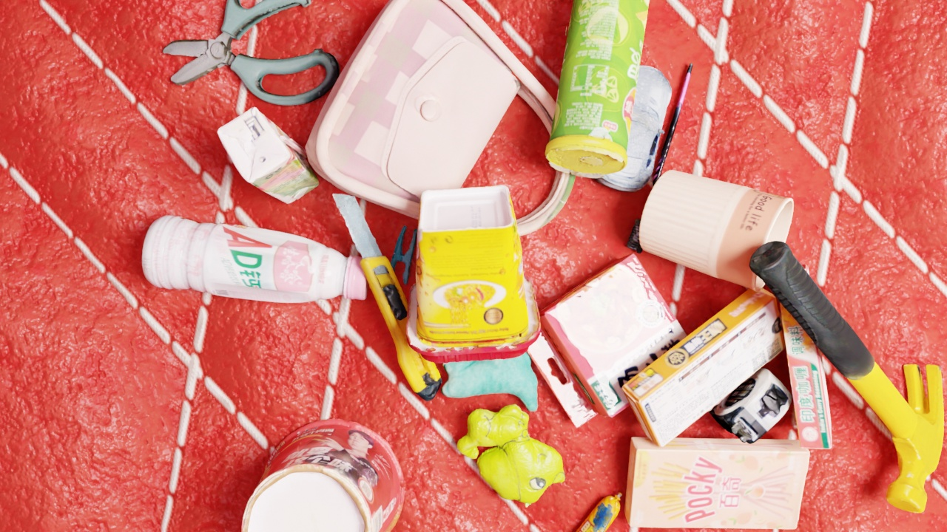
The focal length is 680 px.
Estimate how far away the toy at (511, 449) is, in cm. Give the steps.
Edges: (474, 410), (541, 495)
True size ≈ 10.2 cm
Size in pixels = sqrt((541 - 474)^2 + (495 - 410)^2) = 108 px
Distance from the camera = focal length * true size / size in pixels = 680 * 10.2 / 108 = 64.2 cm
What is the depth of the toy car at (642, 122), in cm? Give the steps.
Edges: (661, 71), (617, 190)
True size ≈ 11.9 cm
Size in pixels = sqrt((661 - 617)^2 + (190 - 71)^2) = 127 px
Distance from the camera = focal length * true size / size in pixels = 680 * 11.9 / 127 = 63.7 cm
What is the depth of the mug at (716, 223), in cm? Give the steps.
Edges: (646, 199), (786, 240)
True size ≈ 12.9 cm
Size in pixels = sqrt((786 - 646)^2 + (240 - 199)^2) = 146 px
Distance from the camera = focal length * true size / size in pixels = 680 * 12.9 / 146 = 60.1 cm
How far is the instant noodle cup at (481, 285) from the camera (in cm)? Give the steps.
Edges: (472, 187), (472, 360)
True size ≈ 14.8 cm
Size in pixels = 360 - 187 = 173 px
Distance from the camera = focal length * true size / size in pixels = 680 * 14.8 / 173 = 58.2 cm
